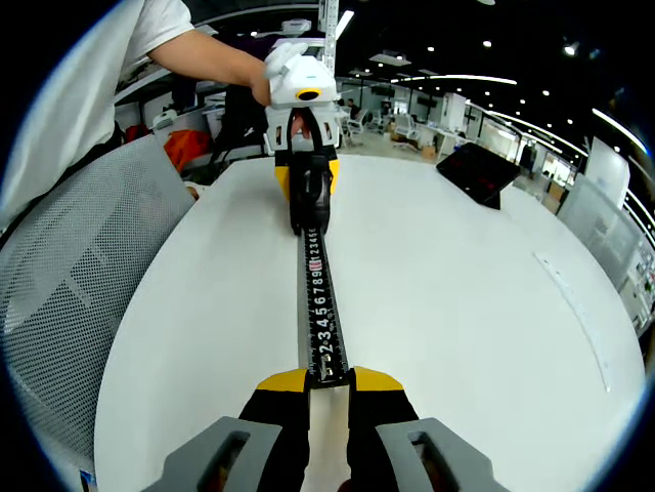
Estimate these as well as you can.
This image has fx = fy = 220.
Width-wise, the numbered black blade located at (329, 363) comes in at 2.2 cm.
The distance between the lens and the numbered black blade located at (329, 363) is 11.9 cm.
